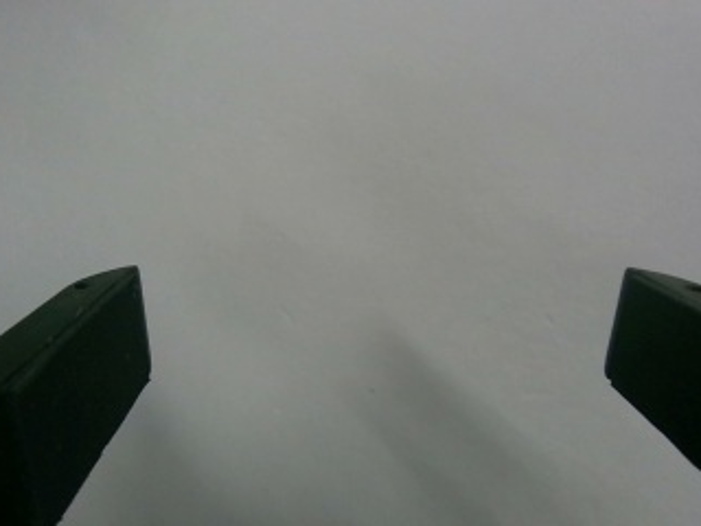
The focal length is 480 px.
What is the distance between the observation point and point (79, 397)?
68 mm

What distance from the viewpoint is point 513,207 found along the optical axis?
0.567 feet

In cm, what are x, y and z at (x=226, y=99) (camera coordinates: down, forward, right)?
(-6.8, 19.5, -5.2)

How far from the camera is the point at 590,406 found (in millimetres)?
147

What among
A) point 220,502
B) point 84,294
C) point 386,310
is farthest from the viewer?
point 386,310

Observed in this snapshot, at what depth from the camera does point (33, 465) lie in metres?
0.06

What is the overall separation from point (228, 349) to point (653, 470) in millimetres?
132

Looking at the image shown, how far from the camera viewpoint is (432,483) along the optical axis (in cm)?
14.0

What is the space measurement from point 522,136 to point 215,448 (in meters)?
0.15

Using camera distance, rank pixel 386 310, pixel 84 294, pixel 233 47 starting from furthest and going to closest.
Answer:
1. pixel 233 47
2. pixel 386 310
3. pixel 84 294

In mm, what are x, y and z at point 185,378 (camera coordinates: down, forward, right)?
(37, 152, -54)

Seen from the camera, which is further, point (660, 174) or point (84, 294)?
point (660, 174)

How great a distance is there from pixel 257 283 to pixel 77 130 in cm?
10.5

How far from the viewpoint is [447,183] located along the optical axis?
0.581 ft

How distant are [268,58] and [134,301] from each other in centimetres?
15.3

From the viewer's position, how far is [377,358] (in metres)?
0.15

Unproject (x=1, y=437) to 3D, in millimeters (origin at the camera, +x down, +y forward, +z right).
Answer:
(21, 55, -42)

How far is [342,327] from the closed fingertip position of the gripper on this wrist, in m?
0.05

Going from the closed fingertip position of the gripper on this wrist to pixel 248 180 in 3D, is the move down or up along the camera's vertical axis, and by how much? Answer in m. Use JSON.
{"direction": "up", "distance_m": 0.040}

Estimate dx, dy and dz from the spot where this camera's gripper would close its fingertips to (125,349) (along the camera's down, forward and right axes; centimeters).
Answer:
(0.7, -3.1, -4.3)

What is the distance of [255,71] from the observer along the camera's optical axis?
0.660ft

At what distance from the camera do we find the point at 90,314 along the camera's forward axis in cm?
7.2

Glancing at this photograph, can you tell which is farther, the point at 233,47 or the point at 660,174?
the point at 233,47

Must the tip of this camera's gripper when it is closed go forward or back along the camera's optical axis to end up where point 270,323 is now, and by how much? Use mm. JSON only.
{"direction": "forward", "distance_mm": 45}

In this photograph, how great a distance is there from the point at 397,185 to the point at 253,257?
0.06 m

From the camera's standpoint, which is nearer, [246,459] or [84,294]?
[84,294]
